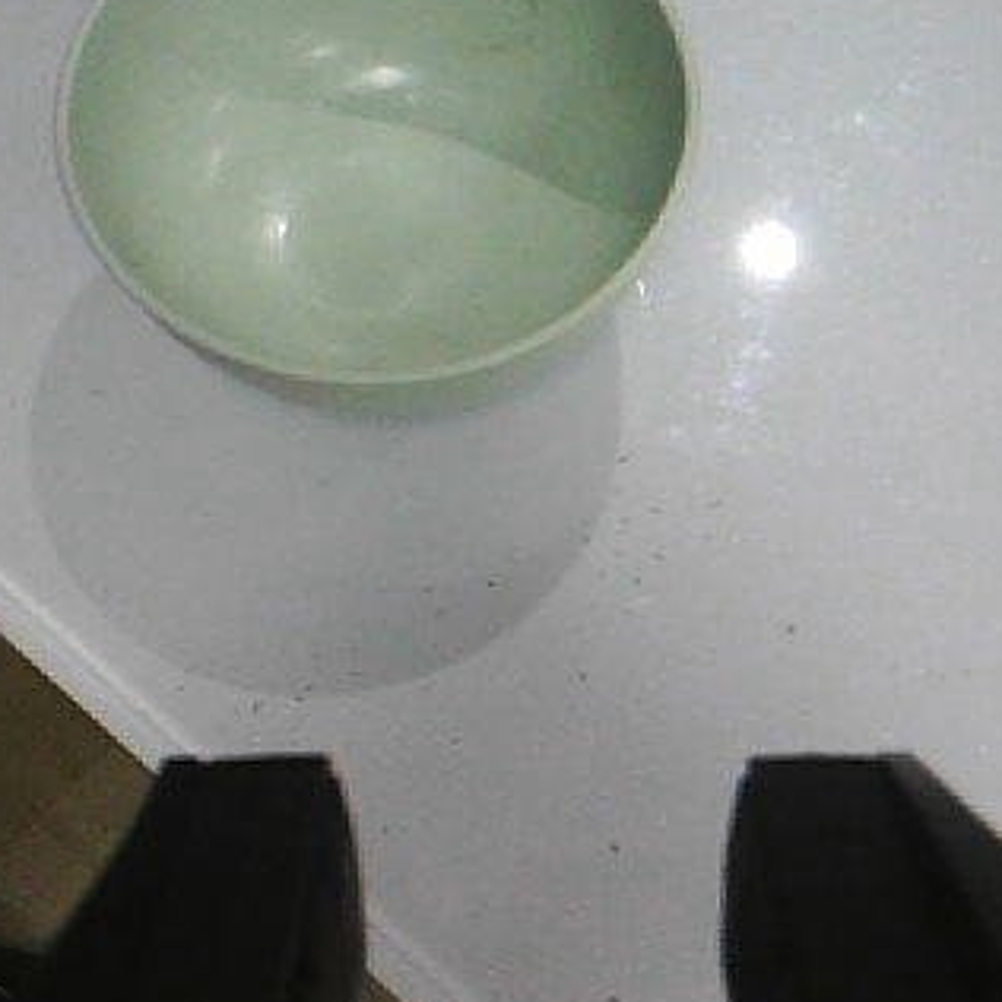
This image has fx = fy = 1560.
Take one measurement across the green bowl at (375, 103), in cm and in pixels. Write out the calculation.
Physical size: about 12.8 cm
Edge pixels: (61, 123), (686, 123)
Apparent size = 686 - 61 = 625 px
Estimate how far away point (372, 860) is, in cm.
32.4
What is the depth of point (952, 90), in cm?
40.8
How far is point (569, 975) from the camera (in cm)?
31.5
